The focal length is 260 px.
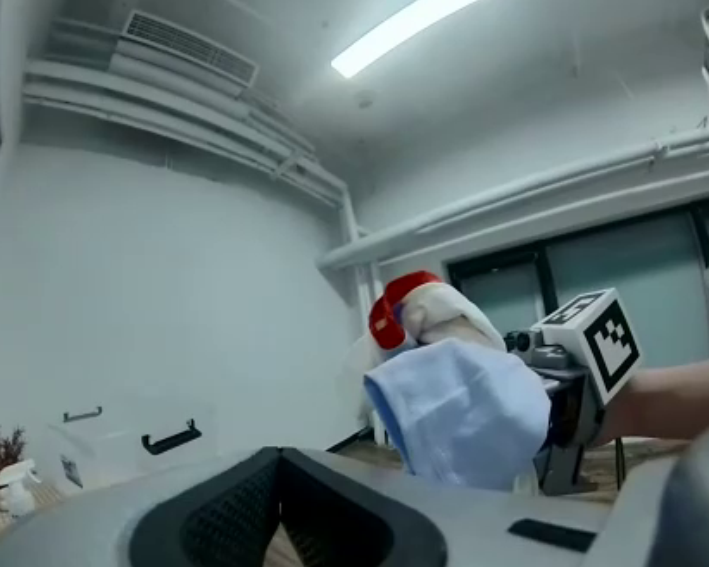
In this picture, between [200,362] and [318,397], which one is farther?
[318,397]

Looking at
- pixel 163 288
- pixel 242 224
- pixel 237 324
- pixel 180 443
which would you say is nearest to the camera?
pixel 180 443

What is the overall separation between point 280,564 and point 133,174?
2379mm

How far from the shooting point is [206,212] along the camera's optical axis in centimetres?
171.3

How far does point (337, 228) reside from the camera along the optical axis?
3007 millimetres

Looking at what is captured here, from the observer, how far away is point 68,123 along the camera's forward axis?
0.937 m

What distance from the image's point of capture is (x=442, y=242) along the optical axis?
2502 mm

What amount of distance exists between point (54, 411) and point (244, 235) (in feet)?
5.776

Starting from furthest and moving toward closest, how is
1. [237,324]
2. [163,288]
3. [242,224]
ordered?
1. [242,224]
2. [237,324]
3. [163,288]

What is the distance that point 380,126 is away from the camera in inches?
101.71

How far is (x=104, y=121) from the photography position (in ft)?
3.812

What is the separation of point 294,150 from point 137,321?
1.711 m

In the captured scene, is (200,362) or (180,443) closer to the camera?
(180,443)

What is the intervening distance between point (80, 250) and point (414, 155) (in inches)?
111.42

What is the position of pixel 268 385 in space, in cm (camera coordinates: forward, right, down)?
(177.0, -62.1, 76.3)

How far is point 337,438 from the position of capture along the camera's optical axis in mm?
2254

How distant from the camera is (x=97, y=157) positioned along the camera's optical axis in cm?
109.5

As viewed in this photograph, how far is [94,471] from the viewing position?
0.266 m

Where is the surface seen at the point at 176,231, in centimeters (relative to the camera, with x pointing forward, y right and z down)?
(147.9, -115.7, -39.1)

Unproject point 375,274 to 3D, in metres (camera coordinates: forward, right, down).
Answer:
(2.616, 0.203, -0.085)

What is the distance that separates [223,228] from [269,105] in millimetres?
1057

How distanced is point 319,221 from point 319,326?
120.1 centimetres

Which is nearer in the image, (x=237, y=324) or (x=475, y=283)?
(x=237, y=324)
